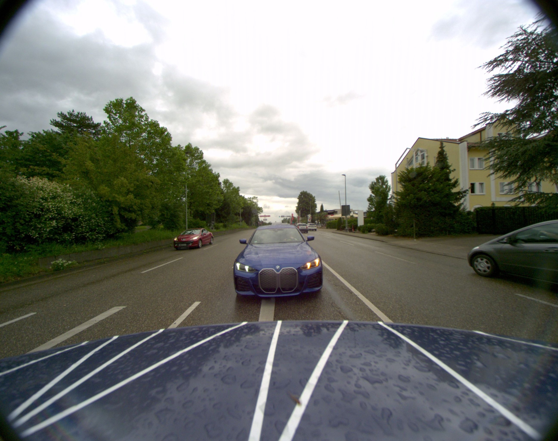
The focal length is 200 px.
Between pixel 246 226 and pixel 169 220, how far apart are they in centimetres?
3757

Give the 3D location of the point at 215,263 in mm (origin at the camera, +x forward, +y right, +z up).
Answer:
(8394, -2786, -1760)

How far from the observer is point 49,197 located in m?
7.74

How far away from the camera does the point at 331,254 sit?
32.0 ft

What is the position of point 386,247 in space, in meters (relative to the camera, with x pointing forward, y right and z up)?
(12.63, 6.87, -1.63)

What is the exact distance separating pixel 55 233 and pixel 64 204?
134cm

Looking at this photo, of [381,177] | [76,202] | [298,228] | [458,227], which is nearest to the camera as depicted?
[76,202]

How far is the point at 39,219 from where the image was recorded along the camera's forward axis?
7752 millimetres

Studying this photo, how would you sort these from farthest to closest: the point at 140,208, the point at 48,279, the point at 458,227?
the point at 458,227
the point at 140,208
the point at 48,279

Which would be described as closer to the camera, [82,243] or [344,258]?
[344,258]

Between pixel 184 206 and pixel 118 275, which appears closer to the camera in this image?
pixel 118 275

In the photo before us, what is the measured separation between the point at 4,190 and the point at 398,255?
15601mm

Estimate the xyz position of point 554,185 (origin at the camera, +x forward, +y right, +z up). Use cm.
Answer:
(666, 930, 125)

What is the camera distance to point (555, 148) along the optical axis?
7536 mm

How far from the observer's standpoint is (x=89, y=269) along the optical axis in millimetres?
8474

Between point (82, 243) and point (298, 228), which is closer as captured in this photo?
point (82, 243)

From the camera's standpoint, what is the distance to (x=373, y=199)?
4454 centimetres

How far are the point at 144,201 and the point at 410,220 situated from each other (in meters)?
19.3

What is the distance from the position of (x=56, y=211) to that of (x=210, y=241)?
28.3 feet

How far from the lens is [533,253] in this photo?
4344mm

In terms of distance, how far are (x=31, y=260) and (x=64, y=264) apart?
0.85 meters

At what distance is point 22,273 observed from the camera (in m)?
6.56

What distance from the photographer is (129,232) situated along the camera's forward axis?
41.2 ft
